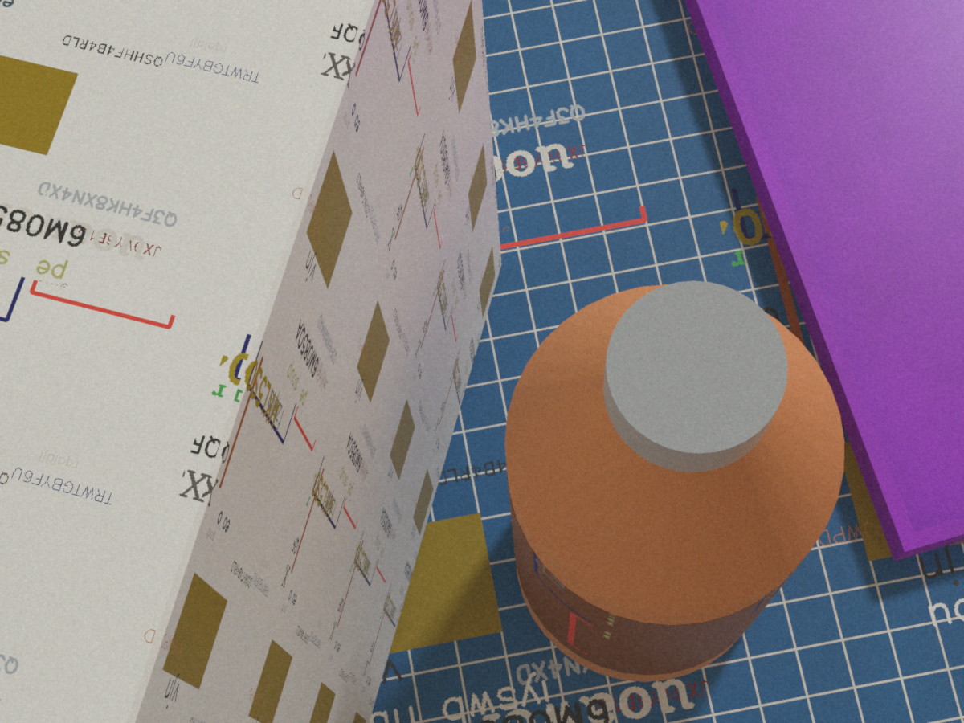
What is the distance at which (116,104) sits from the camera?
8.79 inches

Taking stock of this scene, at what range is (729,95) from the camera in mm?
452

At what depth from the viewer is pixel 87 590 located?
203 millimetres

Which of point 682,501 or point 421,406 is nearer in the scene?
point 682,501

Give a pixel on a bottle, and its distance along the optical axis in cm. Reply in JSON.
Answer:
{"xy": [666, 475], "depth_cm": 28.2}

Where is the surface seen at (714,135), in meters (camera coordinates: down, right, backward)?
(-0.064, 0.066, -0.460)

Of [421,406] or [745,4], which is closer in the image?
[421,406]

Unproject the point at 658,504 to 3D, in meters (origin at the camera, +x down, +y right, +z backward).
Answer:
(0.026, 0.031, -0.287)

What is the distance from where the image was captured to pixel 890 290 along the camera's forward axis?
44.0 centimetres

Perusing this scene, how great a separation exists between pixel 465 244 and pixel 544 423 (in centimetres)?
8.0

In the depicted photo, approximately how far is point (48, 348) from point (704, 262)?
10.44 inches

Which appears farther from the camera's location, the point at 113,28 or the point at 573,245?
the point at 573,245

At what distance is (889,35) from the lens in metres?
0.46

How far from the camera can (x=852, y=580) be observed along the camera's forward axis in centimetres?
42.0

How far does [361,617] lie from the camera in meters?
0.36

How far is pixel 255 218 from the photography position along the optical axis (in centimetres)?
21.7

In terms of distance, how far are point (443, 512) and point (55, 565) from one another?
0.755 feet

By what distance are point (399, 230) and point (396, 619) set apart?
15.6 centimetres
